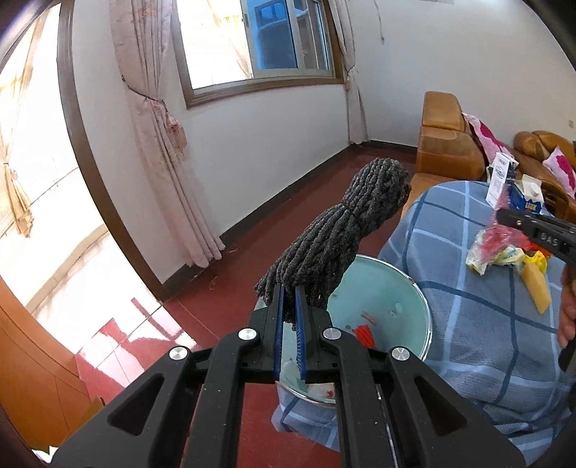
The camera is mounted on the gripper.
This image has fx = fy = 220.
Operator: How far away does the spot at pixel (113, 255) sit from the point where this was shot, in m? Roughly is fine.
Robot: Around 1.53 metres.
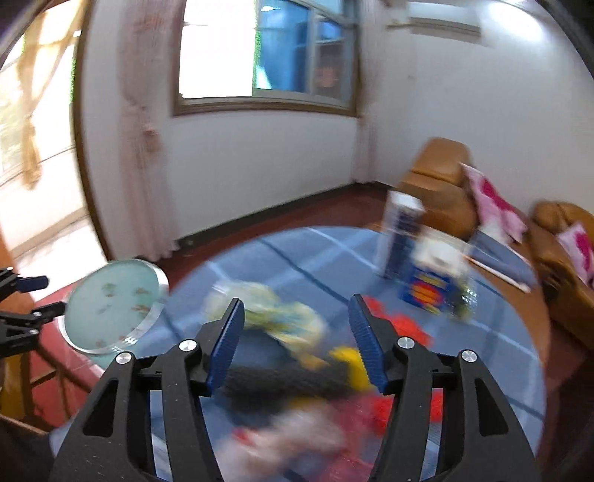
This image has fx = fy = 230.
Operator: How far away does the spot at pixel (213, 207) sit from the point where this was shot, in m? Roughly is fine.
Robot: Around 1.44 metres.
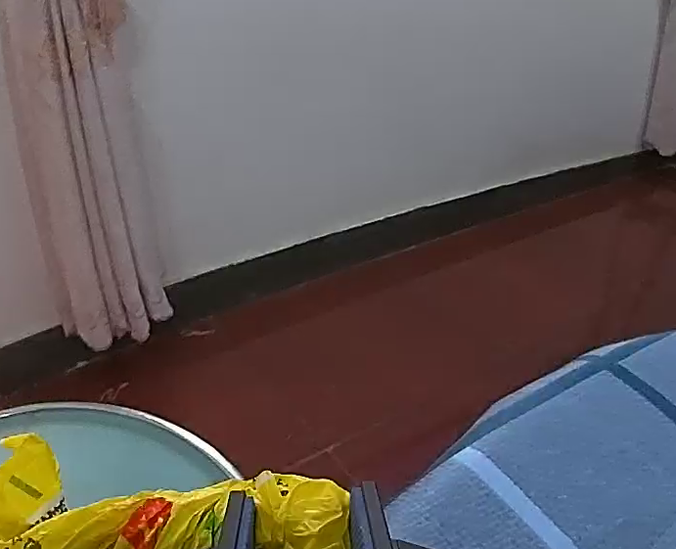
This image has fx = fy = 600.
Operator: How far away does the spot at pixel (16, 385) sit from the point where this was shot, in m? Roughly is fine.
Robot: Around 1.15 metres.
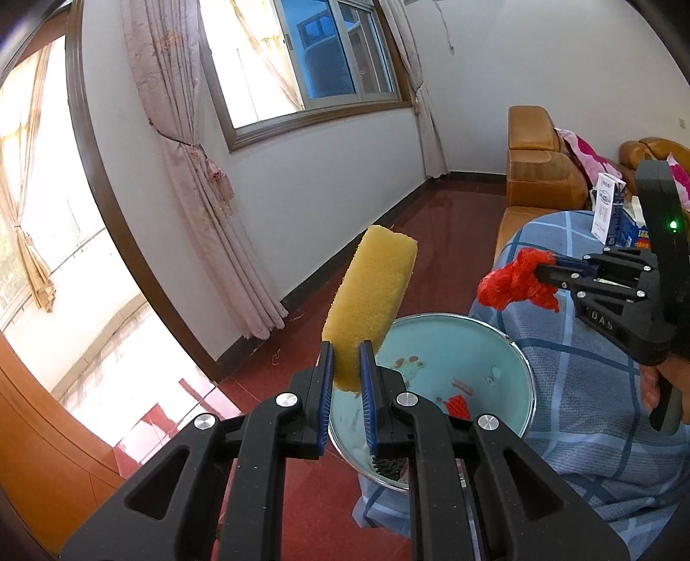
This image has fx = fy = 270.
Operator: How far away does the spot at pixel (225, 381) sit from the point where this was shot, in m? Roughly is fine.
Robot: Around 1.10 metres.
